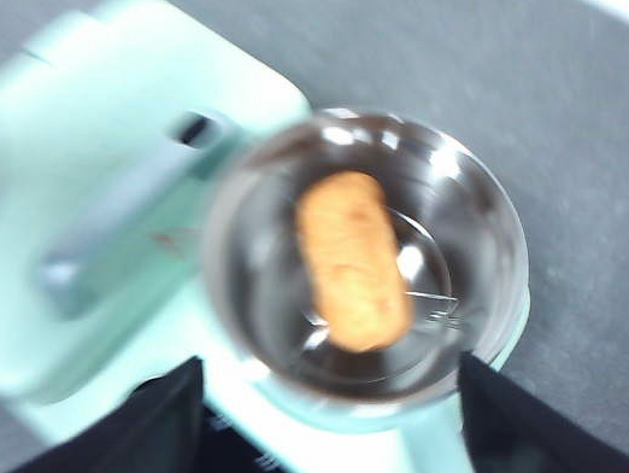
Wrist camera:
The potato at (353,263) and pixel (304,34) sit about 31.6 centimeters from each other.
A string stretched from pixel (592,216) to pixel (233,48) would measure 30.1 centimeters.
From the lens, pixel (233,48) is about 37.1 centimeters away.
